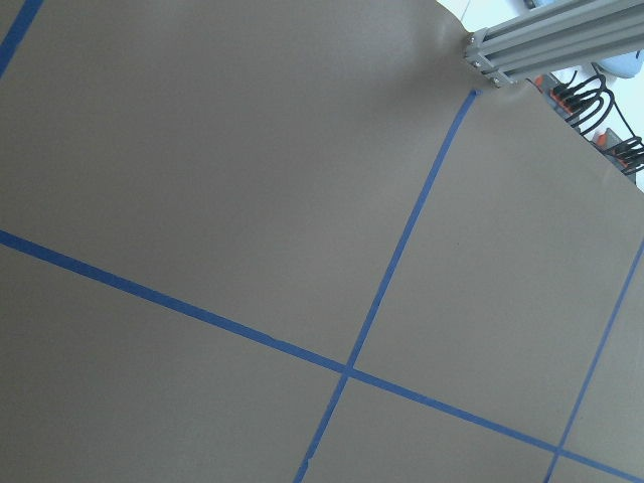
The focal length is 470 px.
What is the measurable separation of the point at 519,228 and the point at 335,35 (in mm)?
331

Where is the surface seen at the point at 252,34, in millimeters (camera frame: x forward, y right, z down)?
(428, -64, -192)

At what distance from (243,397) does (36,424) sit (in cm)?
17.6

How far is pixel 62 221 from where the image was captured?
37.9cm

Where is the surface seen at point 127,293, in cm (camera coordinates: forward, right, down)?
(40.6, -16.9, 4.3)

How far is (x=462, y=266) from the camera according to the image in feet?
1.847

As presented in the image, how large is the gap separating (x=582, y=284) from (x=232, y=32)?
0.563 metres

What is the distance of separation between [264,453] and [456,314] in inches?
10.67

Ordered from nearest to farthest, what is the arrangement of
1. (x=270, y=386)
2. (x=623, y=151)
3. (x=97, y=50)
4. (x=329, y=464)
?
(x=97, y=50) < (x=270, y=386) < (x=329, y=464) < (x=623, y=151)

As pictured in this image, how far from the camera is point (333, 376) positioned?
50.3cm

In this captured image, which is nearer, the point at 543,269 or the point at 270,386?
the point at 270,386

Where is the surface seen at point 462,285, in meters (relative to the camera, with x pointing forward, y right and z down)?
(0.566, 0.169, 0.050)

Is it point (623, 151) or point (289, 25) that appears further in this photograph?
point (623, 151)

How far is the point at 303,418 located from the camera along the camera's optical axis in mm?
493

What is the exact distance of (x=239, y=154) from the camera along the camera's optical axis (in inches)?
17.12

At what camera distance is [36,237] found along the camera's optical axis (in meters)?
0.373

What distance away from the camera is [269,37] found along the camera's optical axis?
43.4 cm

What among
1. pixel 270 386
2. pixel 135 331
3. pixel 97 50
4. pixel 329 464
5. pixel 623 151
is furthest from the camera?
pixel 623 151

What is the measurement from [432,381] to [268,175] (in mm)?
316

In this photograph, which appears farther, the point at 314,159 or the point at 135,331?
the point at 314,159

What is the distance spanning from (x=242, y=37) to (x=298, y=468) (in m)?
0.434

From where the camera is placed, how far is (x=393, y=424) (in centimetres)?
54.4

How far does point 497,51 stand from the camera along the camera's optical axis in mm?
491
